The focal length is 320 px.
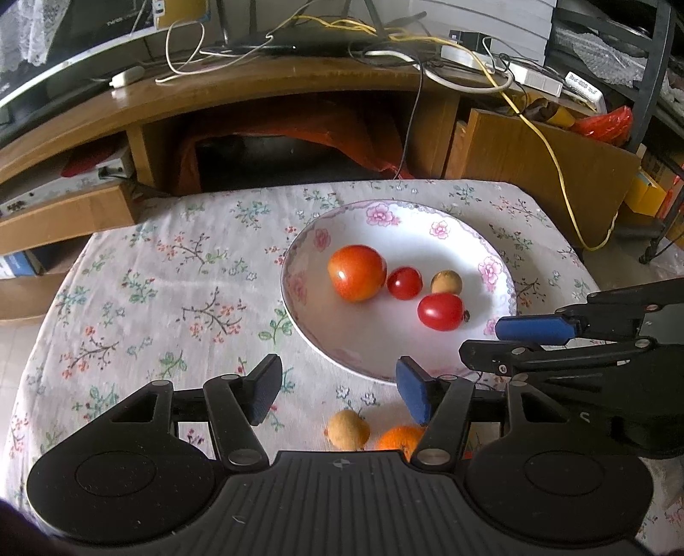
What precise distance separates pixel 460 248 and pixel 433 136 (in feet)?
0.887

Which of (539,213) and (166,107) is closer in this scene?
(166,107)

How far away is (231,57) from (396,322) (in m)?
0.439

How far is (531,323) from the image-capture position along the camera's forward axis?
6.59 inches

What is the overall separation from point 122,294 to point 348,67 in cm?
34.0

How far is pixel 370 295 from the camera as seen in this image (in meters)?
0.240

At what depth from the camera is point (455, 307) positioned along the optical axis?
0.220m

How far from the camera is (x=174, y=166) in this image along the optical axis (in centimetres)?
37.0

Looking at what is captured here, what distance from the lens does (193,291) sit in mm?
257

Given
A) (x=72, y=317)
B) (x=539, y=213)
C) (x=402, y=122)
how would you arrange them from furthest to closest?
(x=402, y=122), (x=539, y=213), (x=72, y=317)

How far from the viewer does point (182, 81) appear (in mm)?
290

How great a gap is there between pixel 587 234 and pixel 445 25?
1.746ft

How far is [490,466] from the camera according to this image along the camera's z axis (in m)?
0.052

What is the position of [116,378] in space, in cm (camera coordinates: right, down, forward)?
(-17.1, 6.8, 19.3)

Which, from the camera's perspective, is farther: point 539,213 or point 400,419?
point 539,213

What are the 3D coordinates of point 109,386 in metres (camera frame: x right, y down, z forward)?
(-0.176, 0.074, 0.188)

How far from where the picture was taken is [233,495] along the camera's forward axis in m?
0.047

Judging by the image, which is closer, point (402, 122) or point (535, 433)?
point (535, 433)

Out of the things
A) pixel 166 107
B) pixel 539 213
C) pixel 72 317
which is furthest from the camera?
pixel 539 213

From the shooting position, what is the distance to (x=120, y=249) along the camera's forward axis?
28.6 centimetres

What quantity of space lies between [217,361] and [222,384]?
0.131 meters

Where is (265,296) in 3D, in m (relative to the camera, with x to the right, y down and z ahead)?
(-0.063, 0.006, 0.261)

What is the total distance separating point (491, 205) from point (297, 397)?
0.315m
